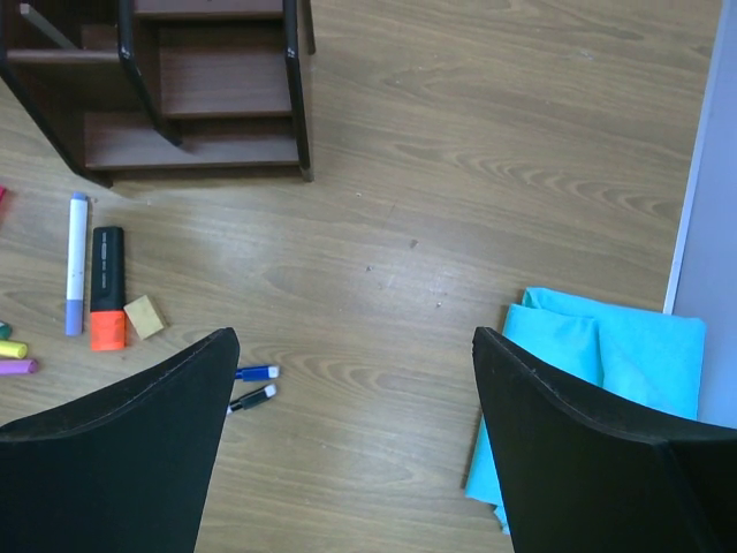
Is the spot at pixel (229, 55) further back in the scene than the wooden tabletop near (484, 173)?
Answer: No
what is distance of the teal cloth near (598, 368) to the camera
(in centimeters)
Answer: 38.6cm
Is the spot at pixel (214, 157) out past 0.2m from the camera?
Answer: Yes
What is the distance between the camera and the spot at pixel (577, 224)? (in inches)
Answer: 16.6in
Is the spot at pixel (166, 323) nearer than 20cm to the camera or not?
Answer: No
